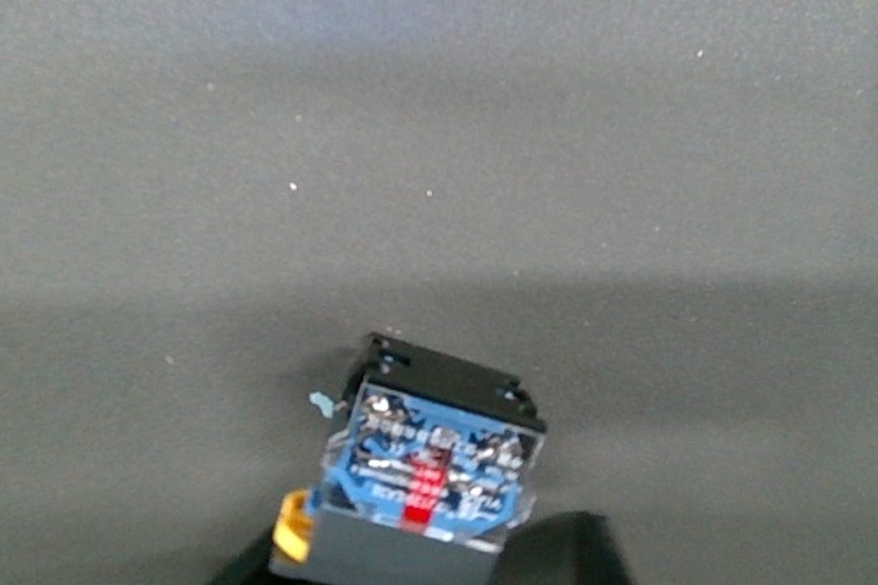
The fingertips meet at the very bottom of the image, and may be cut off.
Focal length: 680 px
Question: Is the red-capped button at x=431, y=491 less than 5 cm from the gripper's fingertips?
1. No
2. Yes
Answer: 1.

